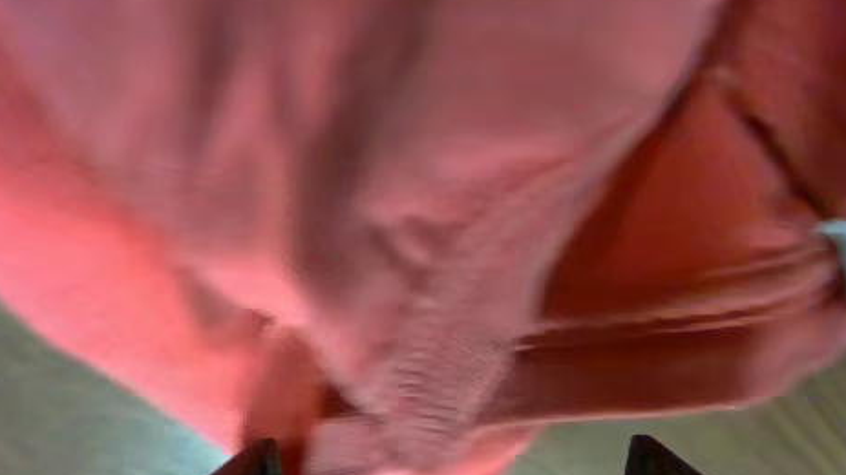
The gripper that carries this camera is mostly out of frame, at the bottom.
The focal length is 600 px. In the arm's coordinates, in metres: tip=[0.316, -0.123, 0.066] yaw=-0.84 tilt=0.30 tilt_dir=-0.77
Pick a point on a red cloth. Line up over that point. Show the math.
Red cloth: at (419, 185)
Spot straight below the gripper: (372, 267)
Offset right in the picture ≈ 0.000 m
Offset up in the picture ≈ 0.040 m
Picture right, in the arm's axes = (cos(yaw), sin(yaw)) = (cos(-0.84), sin(-0.84)) = (0.667, -0.745)
Picture up, in the arm's axes = (-sin(yaw), cos(yaw)) = (0.745, 0.667)
Move = offset right × picture right + offset up × picture up = 0.000 × (0.667, -0.745) + 0.040 × (0.745, 0.667) = (0.030, 0.027) m
New position = tip + move = (0.316, -0.123) + (0.030, 0.027) = (0.346, -0.096) m
Distance to move = √(0.030² + 0.027²) = 0.040 m
Lined up before the move (within 0.02 m)? 0.040 ≥ 0.02, so no
